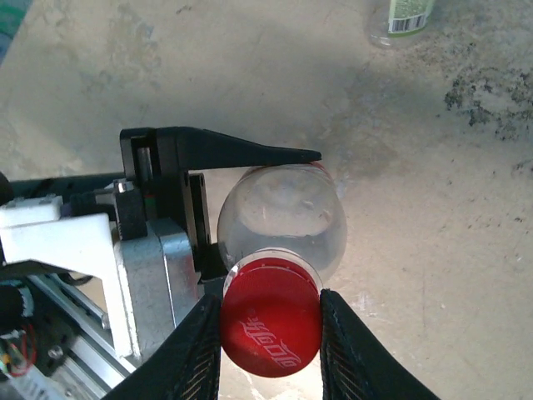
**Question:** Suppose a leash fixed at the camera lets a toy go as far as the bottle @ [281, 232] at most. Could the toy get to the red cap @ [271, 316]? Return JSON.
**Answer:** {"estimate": "yes"}

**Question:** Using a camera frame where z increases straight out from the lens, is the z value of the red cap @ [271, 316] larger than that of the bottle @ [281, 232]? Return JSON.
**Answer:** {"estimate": "no"}

